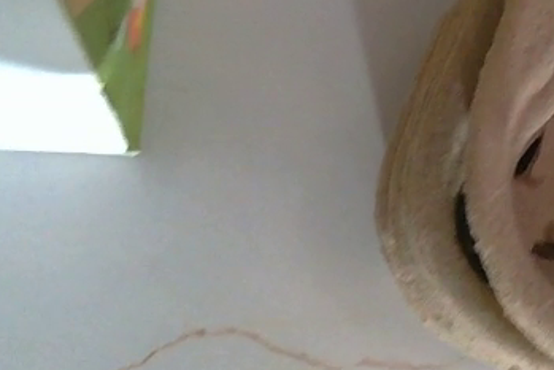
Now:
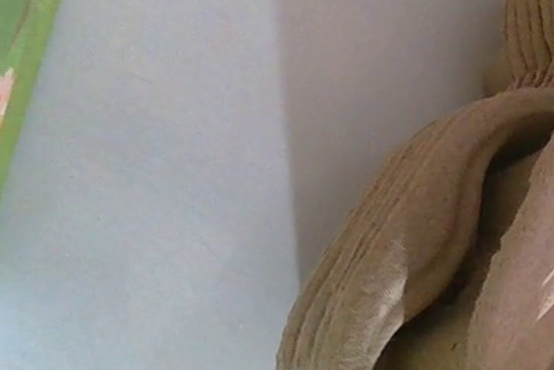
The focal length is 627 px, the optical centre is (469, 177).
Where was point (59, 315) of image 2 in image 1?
[210, 183]
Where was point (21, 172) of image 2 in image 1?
[160, 66]
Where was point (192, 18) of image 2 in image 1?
out of view
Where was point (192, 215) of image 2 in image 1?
[303, 93]
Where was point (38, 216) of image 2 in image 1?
[180, 102]
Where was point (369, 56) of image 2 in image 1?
out of view
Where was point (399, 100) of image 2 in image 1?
out of view
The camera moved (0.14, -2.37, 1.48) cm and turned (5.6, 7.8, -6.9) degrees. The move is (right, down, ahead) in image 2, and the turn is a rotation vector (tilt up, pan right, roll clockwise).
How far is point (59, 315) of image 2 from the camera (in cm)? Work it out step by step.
Match in image 1: (210, 183)
Lens distortion: small
Without the rotation = (210, 183) rotated by (-5.6, -7.8, 6.9) degrees = (100, 208)
Disparity in y = 208 - 315 = -107 px
Pixels from centre = 208 - 177 = 31 px
Depth = (focal length · move down - pixels from centre · move ahead) / disparity = (627 · (-2.37) - 31 · 1.48) / (-107) = (-1485.99 - 45.88) / (-107) = -1531.87 / (-107) = 14.3 cm
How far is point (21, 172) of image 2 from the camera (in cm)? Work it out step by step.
Match in image 1: (160, 66)
Lens distortion: too large to triangulate
Depth ≈ 14.1 cm
